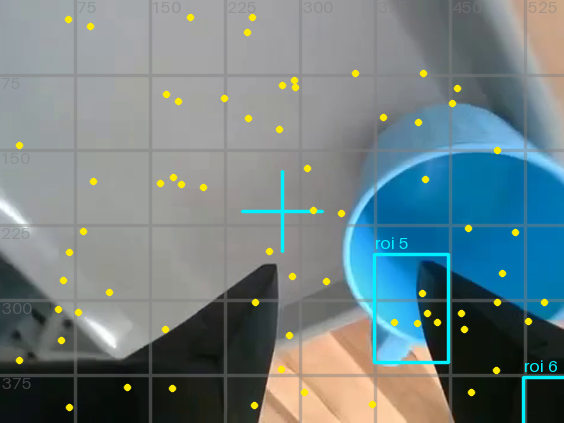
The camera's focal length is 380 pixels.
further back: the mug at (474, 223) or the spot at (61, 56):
the spot at (61, 56)
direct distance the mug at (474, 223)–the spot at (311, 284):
114mm
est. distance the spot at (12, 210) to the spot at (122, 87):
148mm
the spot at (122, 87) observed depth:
236mm
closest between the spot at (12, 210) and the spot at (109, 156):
the spot at (109, 156)
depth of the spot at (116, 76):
234mm
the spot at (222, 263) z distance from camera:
275mm
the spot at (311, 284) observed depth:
262mm
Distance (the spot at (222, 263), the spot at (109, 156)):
104mm
